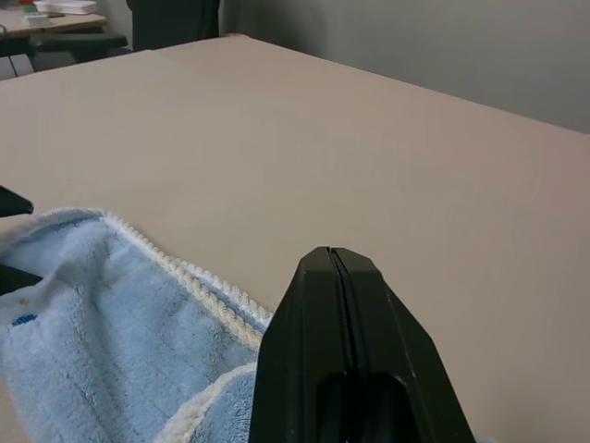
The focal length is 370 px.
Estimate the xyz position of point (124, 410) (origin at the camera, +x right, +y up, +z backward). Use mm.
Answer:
(-74, -82, -155)

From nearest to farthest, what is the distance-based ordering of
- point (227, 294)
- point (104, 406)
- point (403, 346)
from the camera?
point (403, 346)
point (104, 406)
point (227, 294)

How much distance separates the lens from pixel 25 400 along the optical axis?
0.158m

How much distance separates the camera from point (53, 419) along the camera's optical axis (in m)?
0.150

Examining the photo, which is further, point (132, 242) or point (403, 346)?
point (132, 242)

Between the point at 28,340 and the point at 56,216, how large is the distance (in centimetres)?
11.0

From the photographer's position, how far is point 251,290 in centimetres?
21.6

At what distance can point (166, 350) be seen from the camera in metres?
0.178

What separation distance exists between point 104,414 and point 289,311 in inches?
5.17

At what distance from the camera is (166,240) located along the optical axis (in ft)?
0.818

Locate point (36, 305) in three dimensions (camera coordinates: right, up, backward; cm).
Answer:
(-13.8, -4.5, -19.1)

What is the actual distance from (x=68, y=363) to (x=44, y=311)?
0.039 meters

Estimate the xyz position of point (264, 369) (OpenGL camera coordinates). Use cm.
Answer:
(-0.5, -2.5, -6.2)

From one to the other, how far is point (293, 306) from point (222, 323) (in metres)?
0.132

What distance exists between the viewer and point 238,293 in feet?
0.691

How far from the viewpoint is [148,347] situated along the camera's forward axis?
178 mm

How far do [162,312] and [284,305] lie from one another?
0.142 meters

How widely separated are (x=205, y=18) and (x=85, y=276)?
81.2 cm

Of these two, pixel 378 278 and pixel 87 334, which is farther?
pixel 87 334

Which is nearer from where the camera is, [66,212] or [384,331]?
[384,331]

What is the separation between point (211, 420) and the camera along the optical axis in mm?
147

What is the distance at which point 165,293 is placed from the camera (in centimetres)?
20.0

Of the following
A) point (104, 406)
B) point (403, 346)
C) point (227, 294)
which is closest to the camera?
point (403, 346)
